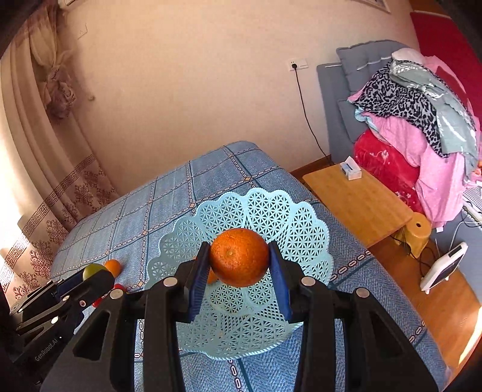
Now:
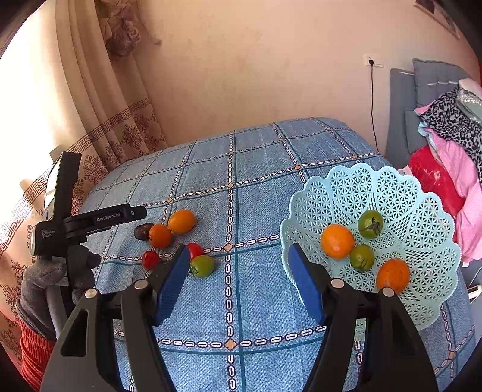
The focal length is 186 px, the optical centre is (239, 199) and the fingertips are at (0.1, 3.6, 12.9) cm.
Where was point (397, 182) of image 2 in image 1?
[267, 200]
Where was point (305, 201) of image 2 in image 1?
[176, 239]
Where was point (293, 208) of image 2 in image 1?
[161, 248]
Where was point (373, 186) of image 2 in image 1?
[245, 210]
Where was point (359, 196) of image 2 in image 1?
[233, 223]
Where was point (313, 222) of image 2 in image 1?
[187, 255]
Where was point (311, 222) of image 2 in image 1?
[184, 255]
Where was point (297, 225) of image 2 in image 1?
[168, 260]
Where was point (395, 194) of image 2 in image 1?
[268, 212]
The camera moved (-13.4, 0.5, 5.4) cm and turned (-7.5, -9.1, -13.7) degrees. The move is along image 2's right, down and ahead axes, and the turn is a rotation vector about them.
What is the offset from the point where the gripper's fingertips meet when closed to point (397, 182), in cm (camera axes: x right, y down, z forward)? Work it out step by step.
Same point in image 1: (267, 200)
Lens distortion: too large to triangulate
Depth by eye ≈ 17.7 cm
Right of the camera ≈ 20.8 cm
Down from the camera ≈ -2.2 cm
Offset = (right, down, depth) − fingertips = (20.8, -2.2, 17.7) − (0.1, 3.6, 12.9) = (20.7, -5.8, 4.8) cm
Between the fingers? no
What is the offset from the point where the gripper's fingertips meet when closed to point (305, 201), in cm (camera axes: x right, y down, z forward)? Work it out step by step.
Same point in image 1: (176, 239)
Lens distortion: too large to triangulate
Depth by eye ≈ 20.8 cm
Right of the camera ≈ 7.8 cm
Down from the camera ≈ 0.3 cm
Offset = (right, down, depth) − fingertips = (7.8, 0.3, 20.8) − (0.1, 3.6, 12.9) = (7.7, -3.3, 7.9) cm
Between the fingers? no
